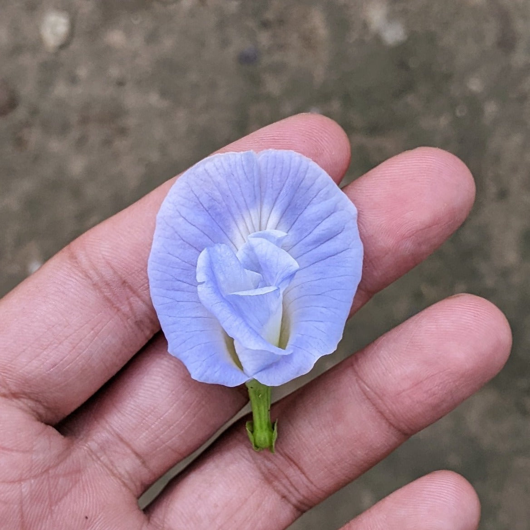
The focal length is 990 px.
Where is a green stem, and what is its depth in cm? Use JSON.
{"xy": [261, 417], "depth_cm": 18.0}
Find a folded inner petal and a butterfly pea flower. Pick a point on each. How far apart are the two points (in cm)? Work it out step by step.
Folded inner petal: at (239, 299), depth: about 16.5 cm
Butterfly pea flower: at (254, 273), depth: about 16.8 cm
Difference in the image plane: about 0.5 cm
Depth difference = 16.8 - 16.5 = 0.3 cm
Distance = sqrt(difference in the image plane^2 + depth difference^2) = sqrt(0.5^2 + 0.3^2) = 0.6 cm
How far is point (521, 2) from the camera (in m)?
0.250
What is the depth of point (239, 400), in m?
0.194
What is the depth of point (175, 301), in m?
0.173
